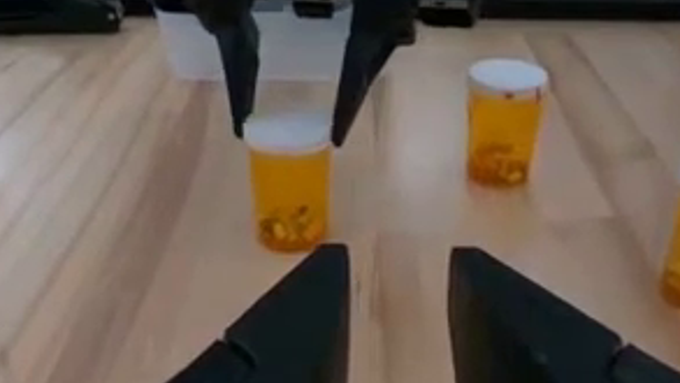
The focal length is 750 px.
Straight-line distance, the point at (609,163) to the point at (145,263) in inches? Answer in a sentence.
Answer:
As the crow flies, the point at (609,163) to the point at (145,263) is 11.6 inches.
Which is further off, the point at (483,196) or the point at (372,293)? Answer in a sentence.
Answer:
Of the pair the point at (483,196) and the point at (372,293), the one farther out is the point at (483,196).
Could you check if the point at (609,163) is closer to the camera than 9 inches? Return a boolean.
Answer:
False
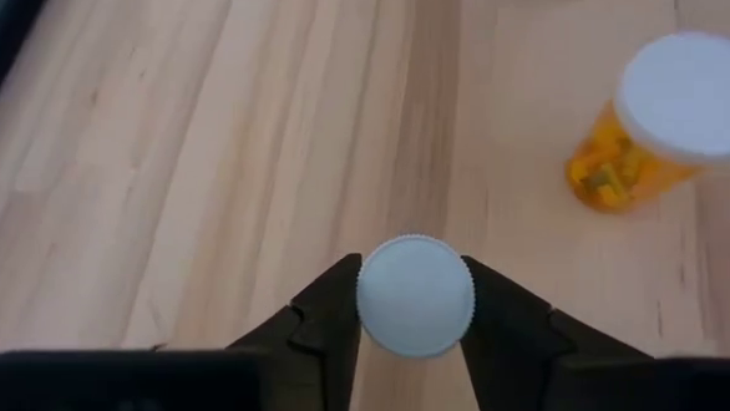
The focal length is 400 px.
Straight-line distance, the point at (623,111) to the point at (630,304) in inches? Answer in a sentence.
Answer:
As the crow flies, the point at (623,111) to the point at (630,304) is 3.4 inches.
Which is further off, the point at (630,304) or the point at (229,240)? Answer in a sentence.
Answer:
Of the pair the point at (630,304) and the point at (229,240), the one farther out is the point at (229,240).
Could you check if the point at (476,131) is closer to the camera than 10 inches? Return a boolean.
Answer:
True
